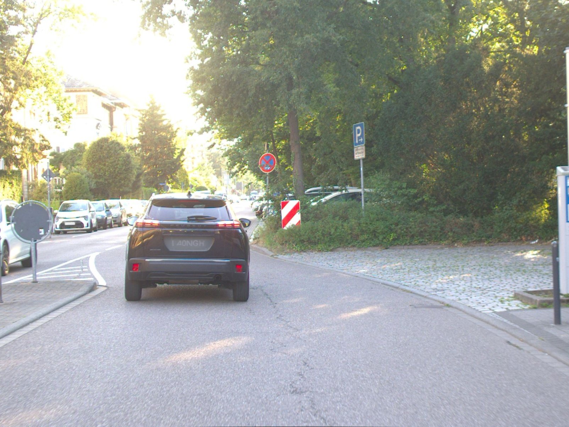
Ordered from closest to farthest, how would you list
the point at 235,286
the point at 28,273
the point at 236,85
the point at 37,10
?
1. the point at 235,286
2. the point at 28,273
3. the point at 236,85
4. the point at 37,10

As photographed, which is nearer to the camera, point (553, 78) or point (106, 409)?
point (106, 409)

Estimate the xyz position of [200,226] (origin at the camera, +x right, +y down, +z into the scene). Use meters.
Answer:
(-1.12, 0.17, 16.36)

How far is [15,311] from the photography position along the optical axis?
15.5 meters

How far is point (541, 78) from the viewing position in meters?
31.9

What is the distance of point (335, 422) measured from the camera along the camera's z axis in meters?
8.28

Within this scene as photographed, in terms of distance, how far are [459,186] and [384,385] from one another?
76.3ft

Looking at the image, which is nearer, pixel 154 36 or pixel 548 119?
pixel 548 119

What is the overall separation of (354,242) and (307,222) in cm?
156

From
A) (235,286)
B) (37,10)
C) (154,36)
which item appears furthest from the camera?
(37,10)

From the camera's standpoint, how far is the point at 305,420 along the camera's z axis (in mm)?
8355

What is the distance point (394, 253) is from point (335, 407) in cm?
2147

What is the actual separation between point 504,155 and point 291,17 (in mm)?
6708

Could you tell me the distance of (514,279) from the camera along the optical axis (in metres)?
20.4

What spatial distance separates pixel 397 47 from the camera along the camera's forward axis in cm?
4067

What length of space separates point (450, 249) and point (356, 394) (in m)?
21.4

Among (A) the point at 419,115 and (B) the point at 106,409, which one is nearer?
(B) the point at 106,409

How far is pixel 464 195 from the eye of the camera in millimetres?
32522

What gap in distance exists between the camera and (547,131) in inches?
1226

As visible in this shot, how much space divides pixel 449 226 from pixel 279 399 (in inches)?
921

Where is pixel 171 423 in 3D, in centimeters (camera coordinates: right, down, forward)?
(-75, 139, 815)

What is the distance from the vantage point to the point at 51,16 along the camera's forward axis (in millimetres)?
71254

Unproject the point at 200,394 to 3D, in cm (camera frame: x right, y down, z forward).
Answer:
(-65, 138, 935)
